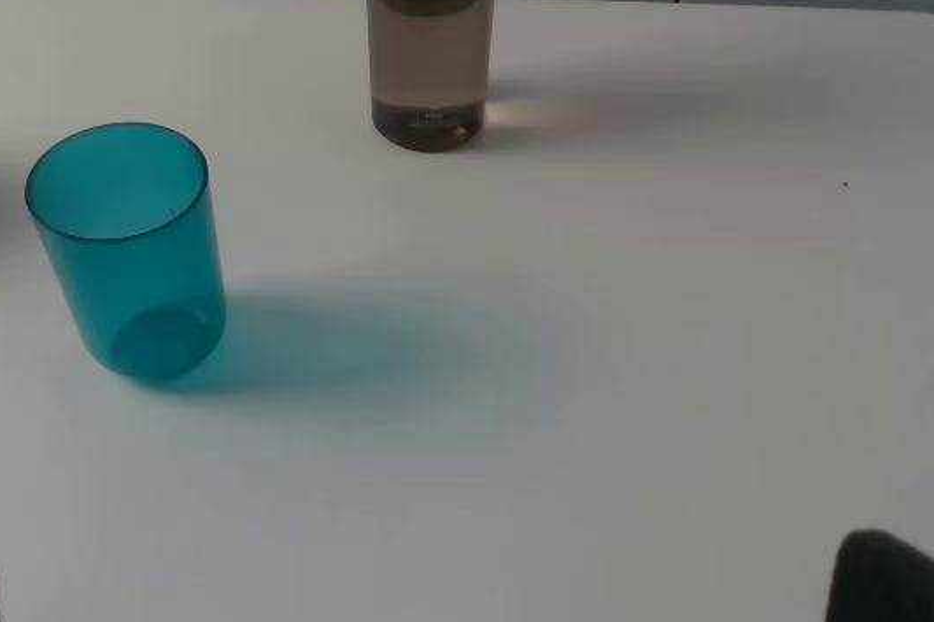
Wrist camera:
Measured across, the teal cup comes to 6.3 cm.
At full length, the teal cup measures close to 11.1 cm.
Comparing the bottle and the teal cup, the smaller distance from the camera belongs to the teal cup.
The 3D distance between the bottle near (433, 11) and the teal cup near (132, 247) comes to 20.4 cm.
